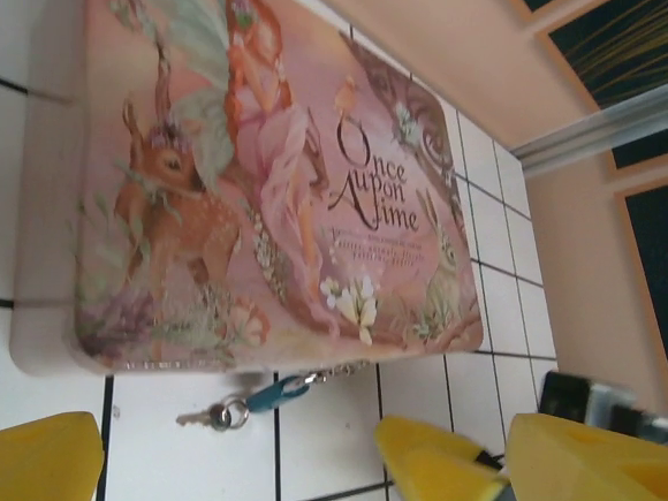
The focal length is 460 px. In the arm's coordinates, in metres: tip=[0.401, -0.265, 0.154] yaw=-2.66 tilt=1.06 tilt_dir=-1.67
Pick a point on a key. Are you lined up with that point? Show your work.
Key: pixel (219, 418)
Spot straight below the gripper: (163, 434)
Gap right in the picture: about 0.077 m
Gap up in the picture: about 0.008 m
Picture right, in the arm's axes = (cos(yaw), sin(yaw)) = (cos(-2.66), sin(-2.66)) = (-0.886, -0.463)
Picture up, in the arm's axes = (-sin(yaw), cos(yaw)) = (0.463, -0.886)
Move = gap right * picture right + gap up * picture up = 0.077 * (-0.886, -0.463) + 0.008 * (0.463, -0.886) = (-0.065, -0.043) m
New position = tip + move = (0.401, -0.265) + (-0.065, -0.043) = (0.336, -0.308) m
Length of the move = sqrt((-0.065)^2 + (-0.043)^2) = 0.078 m
Lined up (within 0.02 m)? 0.078 >= 0.02, so no
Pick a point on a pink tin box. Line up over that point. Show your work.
Pink tin box: pixel (242, 203)
Spot straight below the gripper: (163, 434)
Gap right in the picture: about 0.022 m
Gap up in the picture: about 0.082 m
Picture right, in the arm's axes = (cos(yaw), sin(yaw)) = (cos(-2.66), sin(-2.66)) = (-0.886, -0.463)
Picture up, in the arm's axes = (-sin(yaw), cos(yaw)) = (0.463, -0.886)
Move = gap right * picture right + gap up * picture up = 0.022 * (-0.886, -0.463) + 0.082 * (0.463, -0.886) = (0.018, -0.083) m
New position = tip + move = (0.401, -0.265) + (0.018, -0.083) = (0.419, -0.348) m
Length of the move = sqrt(0.018^2 + (-0.083)^2) = 0.085 m
Lined up before the move (within 0.02 m)? 0.085 >= 0.02, so no
